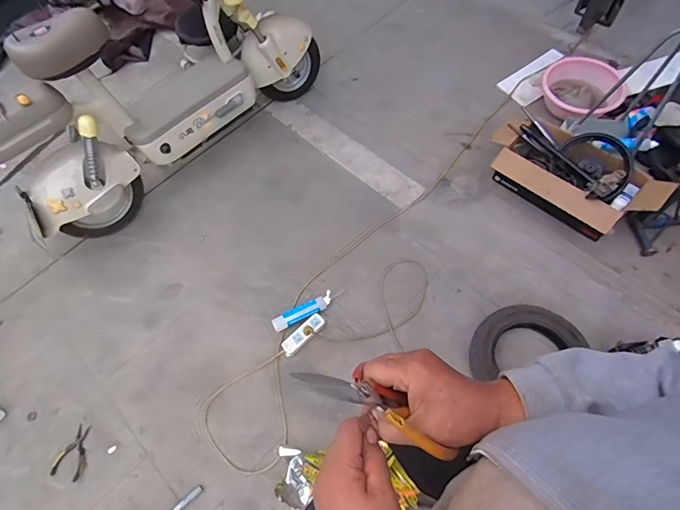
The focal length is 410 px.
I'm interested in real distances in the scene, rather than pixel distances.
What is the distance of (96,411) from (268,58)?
150.4 centimetres

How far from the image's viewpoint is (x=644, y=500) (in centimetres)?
20.0

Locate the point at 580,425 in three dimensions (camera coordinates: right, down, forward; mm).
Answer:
(161, 114, 271)

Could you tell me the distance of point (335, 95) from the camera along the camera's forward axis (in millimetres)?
2055

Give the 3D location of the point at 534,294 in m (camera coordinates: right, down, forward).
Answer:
(0.736, 0.151, 1.533)

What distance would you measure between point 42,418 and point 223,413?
1.961ft

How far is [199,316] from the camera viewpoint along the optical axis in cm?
148.4

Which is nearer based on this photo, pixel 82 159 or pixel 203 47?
pixel 82 159

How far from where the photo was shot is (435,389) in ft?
1.116

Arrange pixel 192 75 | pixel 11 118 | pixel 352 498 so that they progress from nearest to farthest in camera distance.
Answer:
pixel 352 498 < pixel 11 118 < pixel 192 75

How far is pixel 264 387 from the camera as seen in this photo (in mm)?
1376

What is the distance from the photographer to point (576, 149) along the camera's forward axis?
1.695 metres

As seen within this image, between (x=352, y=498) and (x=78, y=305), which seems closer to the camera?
(x=352, y=498)

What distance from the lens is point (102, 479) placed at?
1.243m

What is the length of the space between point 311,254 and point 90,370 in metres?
0.876

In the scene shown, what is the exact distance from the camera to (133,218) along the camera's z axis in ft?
5.437

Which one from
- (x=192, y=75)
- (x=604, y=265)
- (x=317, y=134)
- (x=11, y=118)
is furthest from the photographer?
(x=192, y=75)

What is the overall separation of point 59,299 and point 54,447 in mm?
510

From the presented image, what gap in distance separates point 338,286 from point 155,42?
5.843 feet

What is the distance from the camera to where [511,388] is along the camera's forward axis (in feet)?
1.163

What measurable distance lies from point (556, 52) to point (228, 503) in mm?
2752

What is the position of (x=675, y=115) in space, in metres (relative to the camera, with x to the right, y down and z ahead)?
(1.557, -0.649, 1.883)

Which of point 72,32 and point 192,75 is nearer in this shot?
point 72,32
